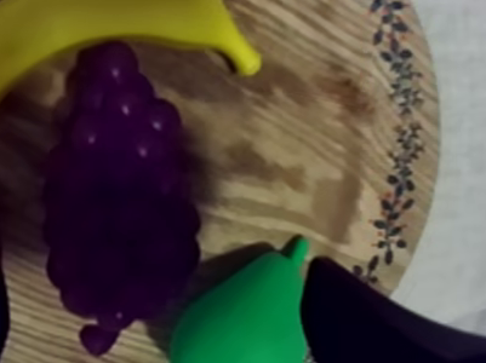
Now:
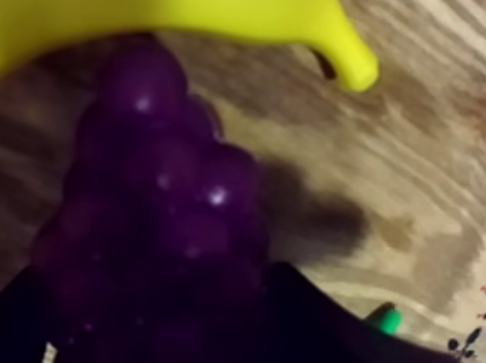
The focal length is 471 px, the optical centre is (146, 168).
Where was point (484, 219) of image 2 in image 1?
[358, 166]
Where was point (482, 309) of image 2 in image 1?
[374, 239]
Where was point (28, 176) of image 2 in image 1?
[44, 141]
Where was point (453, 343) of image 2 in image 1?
[358, 269]
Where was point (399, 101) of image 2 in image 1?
[281, 85]
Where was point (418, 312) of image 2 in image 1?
[323, 243]
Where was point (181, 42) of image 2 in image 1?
[142, 53]
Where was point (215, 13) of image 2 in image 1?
[164, 27]
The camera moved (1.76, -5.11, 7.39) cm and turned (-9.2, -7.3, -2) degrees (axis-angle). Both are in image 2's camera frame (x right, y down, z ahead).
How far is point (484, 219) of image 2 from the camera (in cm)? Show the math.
In image 1: (358, 166)
Lens distortion: too large to triangulate
Estimated depth ≈ 13.8 cm
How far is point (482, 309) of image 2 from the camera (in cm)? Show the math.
In image 1: (374, 239)
Lens distortion: too large to triangulate
Estimated depth ≈ 15.2 cm
